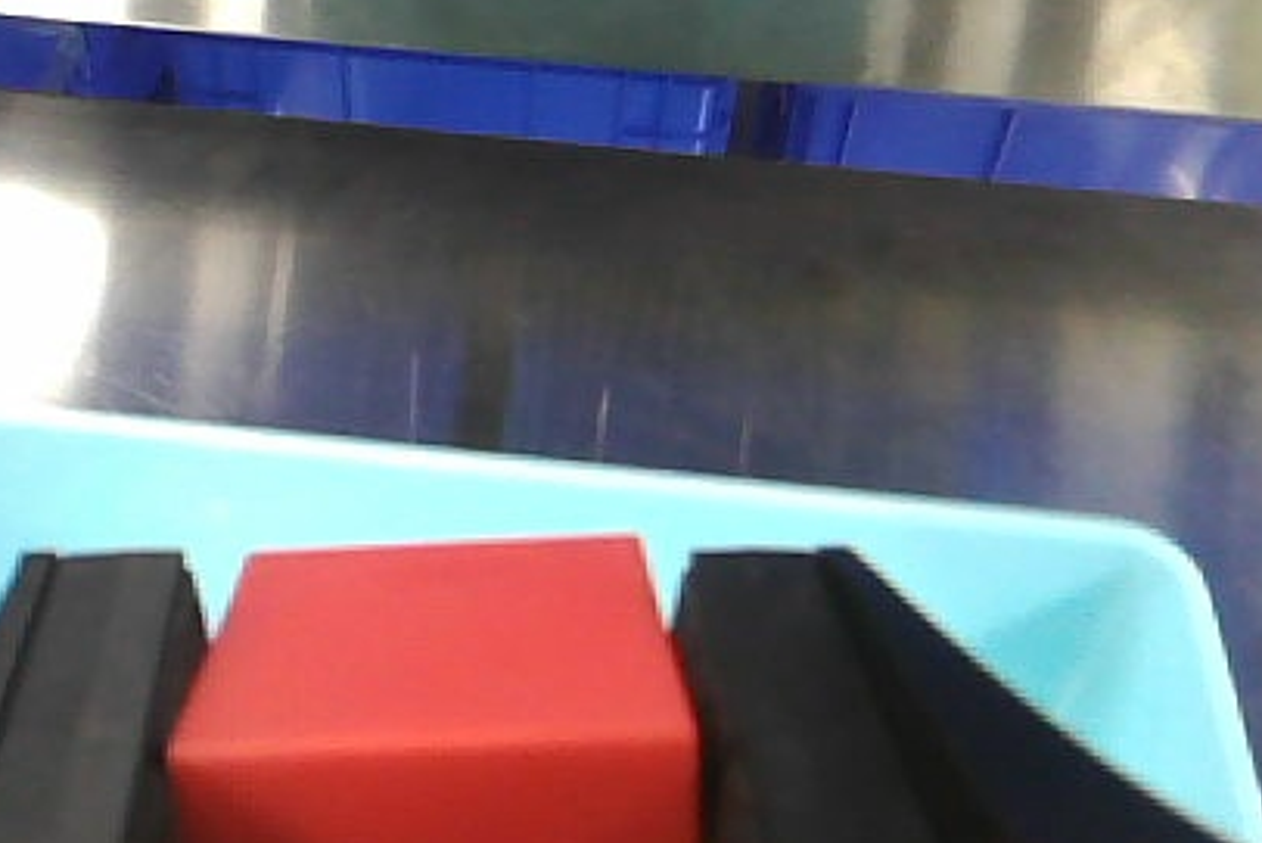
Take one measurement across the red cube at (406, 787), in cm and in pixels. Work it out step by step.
True size ≈ 3.1 cm
Edge pixels: (175, 787), (697, 787)
Size in pixels = 697 - 175 = 522 px
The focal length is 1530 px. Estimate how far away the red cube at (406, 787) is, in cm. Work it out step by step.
Depth = focal length × true size / size in pixels = 1530 × 3.1 / 522 = 9.1 cm
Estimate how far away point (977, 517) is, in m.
0.316
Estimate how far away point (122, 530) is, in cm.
35.3
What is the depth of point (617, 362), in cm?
49.0
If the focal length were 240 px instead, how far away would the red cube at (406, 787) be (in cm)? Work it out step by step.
Depth = focal length × true size / size in pixels = 240 × 3.1 / 522 = 1.4 cm
